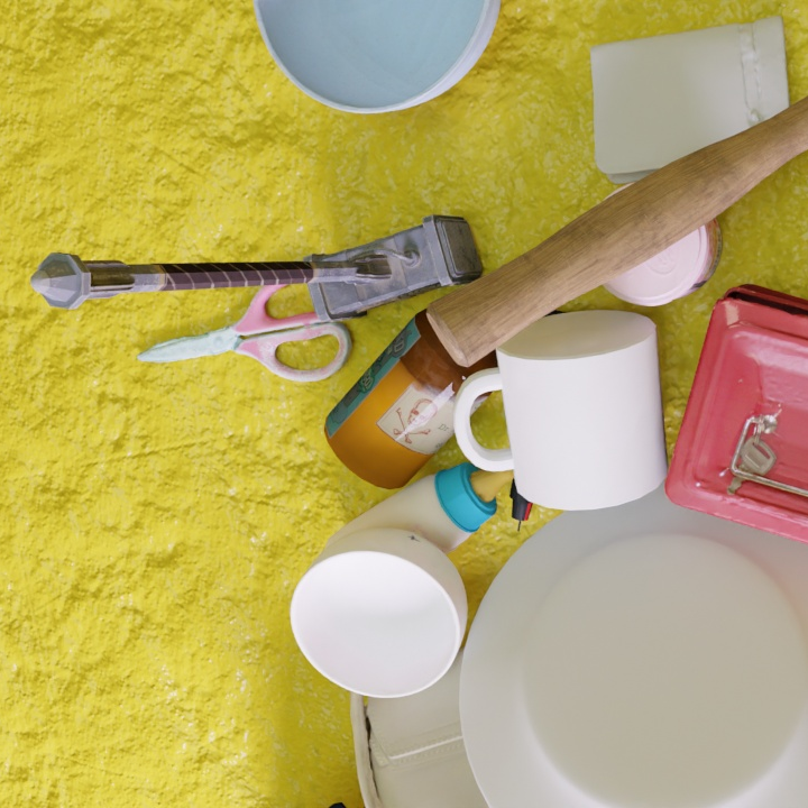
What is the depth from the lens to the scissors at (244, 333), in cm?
71.1
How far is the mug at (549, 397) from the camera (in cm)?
59.5
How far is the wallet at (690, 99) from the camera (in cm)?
59.6
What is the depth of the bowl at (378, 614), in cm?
63.2
